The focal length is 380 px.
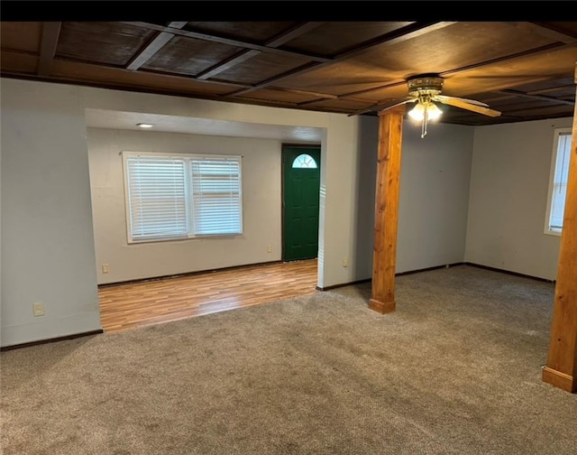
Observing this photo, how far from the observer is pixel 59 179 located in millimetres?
3248

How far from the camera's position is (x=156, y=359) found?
308 centimetres

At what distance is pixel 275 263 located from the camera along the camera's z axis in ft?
22.3

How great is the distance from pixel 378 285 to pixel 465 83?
2.17 meters

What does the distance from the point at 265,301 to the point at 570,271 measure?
3090mm

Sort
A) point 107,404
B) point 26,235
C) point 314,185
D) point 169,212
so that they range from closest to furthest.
point 107,404, point 26,235, point 169,212, point 314,185

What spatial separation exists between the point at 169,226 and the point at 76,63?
10.9 ft

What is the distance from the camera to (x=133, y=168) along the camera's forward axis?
537 cm

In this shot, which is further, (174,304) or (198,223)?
(198,223)

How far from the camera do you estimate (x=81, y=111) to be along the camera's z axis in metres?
3.29

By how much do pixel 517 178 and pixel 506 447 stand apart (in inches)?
182

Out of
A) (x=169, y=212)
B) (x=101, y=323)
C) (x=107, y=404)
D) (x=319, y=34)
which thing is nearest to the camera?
(x=319, y=34)

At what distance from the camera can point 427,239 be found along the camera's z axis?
594cm

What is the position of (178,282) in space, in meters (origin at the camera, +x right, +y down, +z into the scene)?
(-1.63, 0.81, 5.59)

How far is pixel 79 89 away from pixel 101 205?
2307 millimetres

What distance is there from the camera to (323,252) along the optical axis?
490 cm

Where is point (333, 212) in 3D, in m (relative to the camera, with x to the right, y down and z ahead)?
(0.58, -0.19, 4.86)

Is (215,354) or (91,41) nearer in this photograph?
(91,41)

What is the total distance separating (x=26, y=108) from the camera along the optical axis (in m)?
3.07

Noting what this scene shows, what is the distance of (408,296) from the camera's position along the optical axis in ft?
15.5

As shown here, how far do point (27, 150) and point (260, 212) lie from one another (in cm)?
384

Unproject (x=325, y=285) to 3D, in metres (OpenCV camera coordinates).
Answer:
(0.49, 0.77, 4.95)

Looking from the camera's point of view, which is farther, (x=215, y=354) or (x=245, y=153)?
(x=245, y=153)
